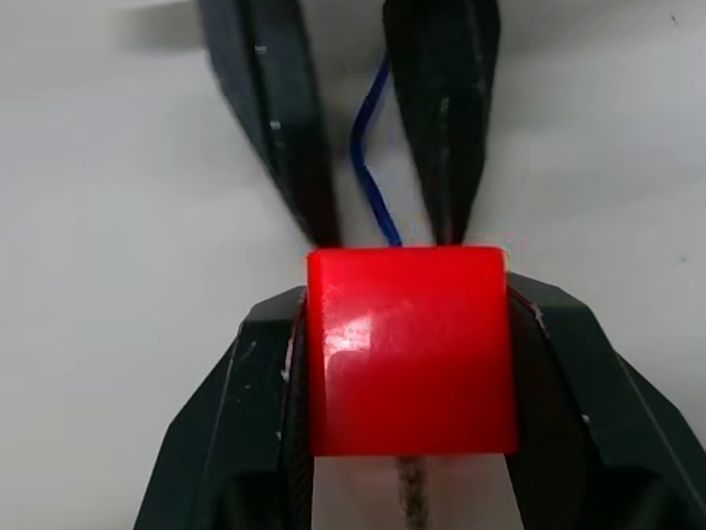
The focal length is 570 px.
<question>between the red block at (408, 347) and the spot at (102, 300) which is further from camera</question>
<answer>Looks like the spot at (102, 300).</answer>
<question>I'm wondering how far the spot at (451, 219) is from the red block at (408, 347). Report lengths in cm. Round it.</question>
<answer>I'd say 3 cm.</answer>
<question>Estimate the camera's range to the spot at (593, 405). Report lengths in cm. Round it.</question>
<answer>Close to 6 cm.</answer>
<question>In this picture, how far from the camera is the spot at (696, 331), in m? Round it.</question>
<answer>It's 0.11 m away.</answer>
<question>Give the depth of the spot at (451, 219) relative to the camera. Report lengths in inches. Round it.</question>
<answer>4 in or so.</answer>
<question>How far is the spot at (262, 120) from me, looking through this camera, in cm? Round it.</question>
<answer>The spot at (262, 120) sits about 9 cm away.</answer>
